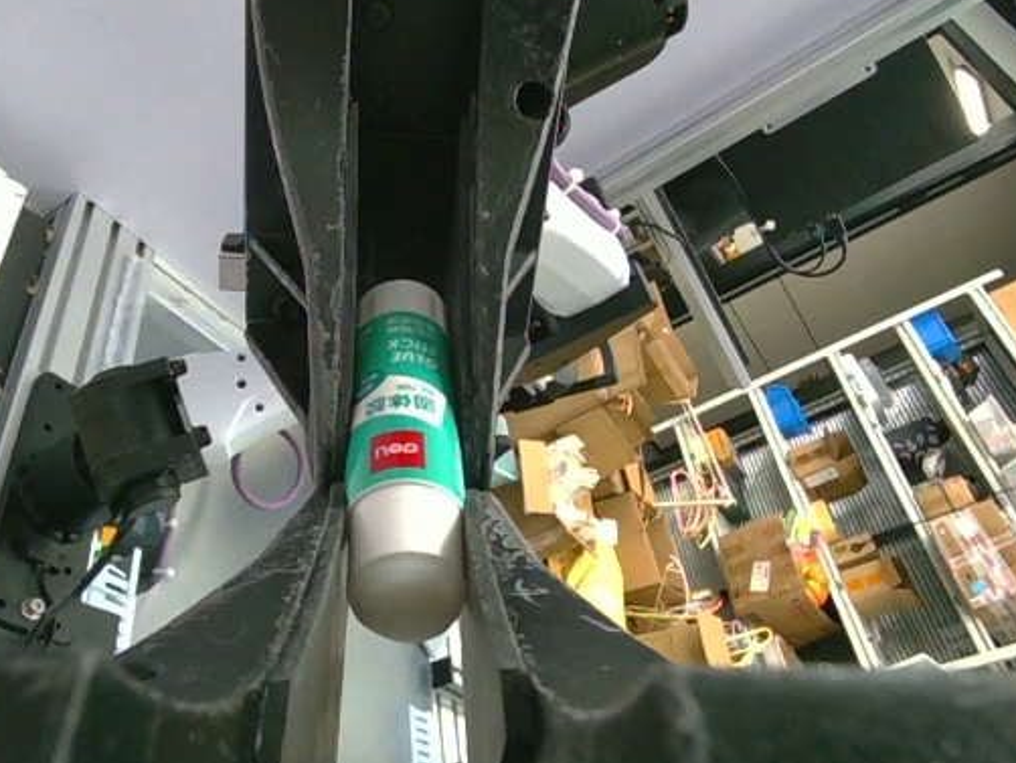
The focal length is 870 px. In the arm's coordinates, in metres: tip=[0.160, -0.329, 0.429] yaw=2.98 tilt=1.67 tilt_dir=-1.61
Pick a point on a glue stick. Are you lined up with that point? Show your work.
Glue stick: pixel (401, 458)
Going straight down, the gripper lands at: (402, 507)
Error right in the picture ≈ -0.012 m
Error up in the picture ≈ -0.003 m
Picture right, in the arm's axes = (cos(yaw), sin(yaw)) = (cos(2.98), sin(2.98)) = (-0.987, 0.161)
Picture up, in the arm's axes = (-sin(yaw), cos(yaw)) = (-0.161, -0.987)
Move = error right · picture right + error up · picture up = -0.012 · (-0.987, 0.161) + (-0.003) · (-0.161, -0.987) = (0.012, 0.001) m
Goal = tip + move = (0.160, -0.329) + (0.012, 0.001) = (0.172, -0.328) m
Distance to move = √(0.012² + 0.001²) = 0.012 m
Lined up (within 0.02 m)? 0.012 < 0.02, so yes
